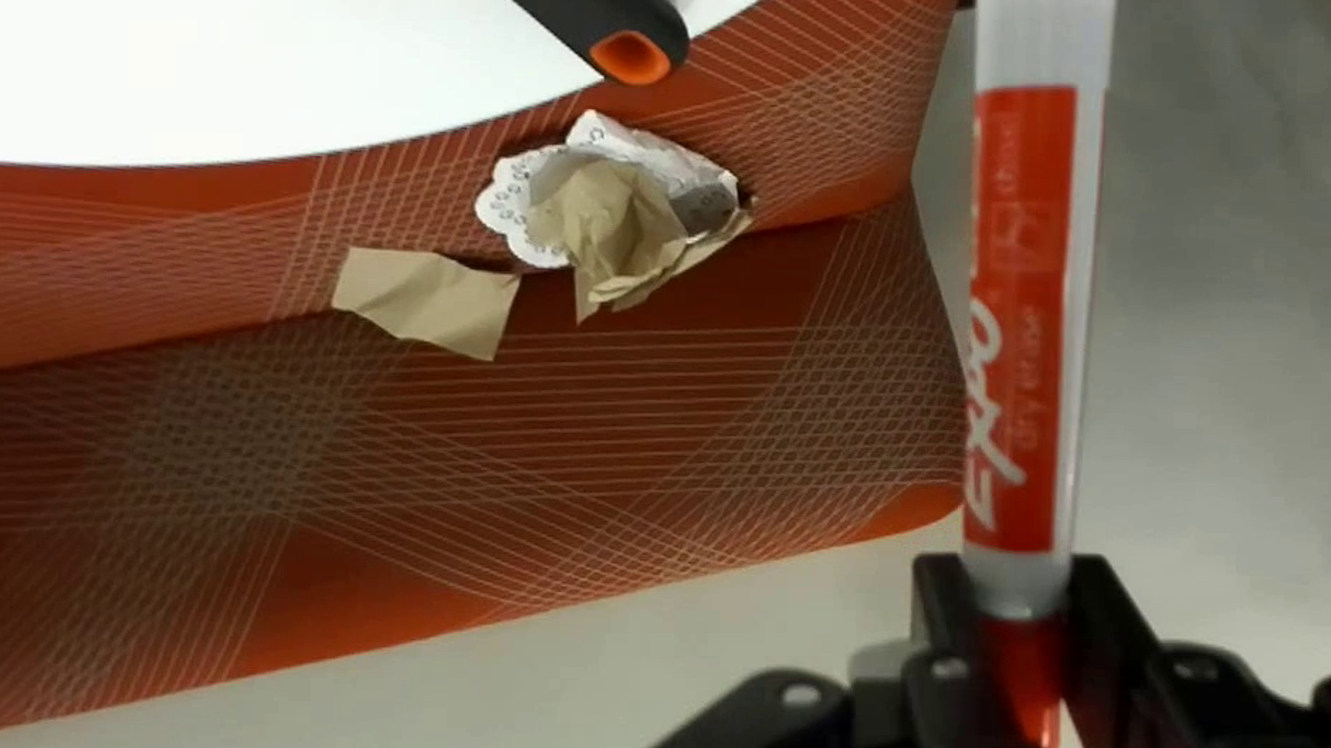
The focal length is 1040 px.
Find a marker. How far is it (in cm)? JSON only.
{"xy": [1030, 325], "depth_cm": 14.6}
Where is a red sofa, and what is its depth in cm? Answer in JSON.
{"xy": [468, 452], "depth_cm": 110.2}
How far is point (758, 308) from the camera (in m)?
1.154
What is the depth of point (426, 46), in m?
0.392
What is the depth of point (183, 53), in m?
0.372
